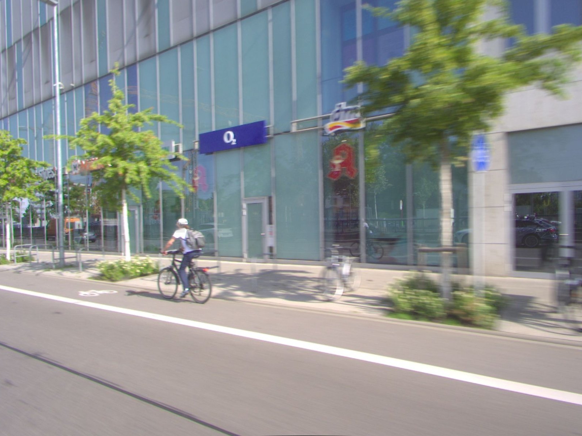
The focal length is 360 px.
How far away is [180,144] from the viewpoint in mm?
16040

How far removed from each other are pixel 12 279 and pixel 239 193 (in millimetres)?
7839

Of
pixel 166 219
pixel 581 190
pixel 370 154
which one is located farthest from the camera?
pixel 166 219

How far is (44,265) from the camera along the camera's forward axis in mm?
15290

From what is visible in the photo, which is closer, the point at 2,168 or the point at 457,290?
the point at 457,290

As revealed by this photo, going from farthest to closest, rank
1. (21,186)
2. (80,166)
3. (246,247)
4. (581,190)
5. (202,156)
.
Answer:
(80,166) → (21,186) → (202,156) → (246,247) → (581,190)

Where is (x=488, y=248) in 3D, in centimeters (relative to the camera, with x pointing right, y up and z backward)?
(512, -76, -906)

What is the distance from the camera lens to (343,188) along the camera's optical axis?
227ft

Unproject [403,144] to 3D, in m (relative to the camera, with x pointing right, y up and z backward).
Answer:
(2.60, 1.64, -8.19)

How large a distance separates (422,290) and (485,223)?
345 cm

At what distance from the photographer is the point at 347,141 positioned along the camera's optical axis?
289 inches

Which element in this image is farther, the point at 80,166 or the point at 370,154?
the point at 80,166

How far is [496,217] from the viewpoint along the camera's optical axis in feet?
29.4

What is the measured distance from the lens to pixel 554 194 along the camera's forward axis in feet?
27.4

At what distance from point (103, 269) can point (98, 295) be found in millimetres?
3039

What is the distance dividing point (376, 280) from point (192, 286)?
181 inches

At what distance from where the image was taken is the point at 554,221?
328 inches

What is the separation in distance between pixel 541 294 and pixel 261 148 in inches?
388

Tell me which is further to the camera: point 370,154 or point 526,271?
point 526,271

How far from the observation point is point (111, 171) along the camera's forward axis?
11439mm

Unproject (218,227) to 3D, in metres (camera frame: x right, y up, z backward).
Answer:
(-2.95, -0.40, -14.82)

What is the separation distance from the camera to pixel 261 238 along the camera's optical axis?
1362 centimetres

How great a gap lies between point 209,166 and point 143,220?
5.22 meters
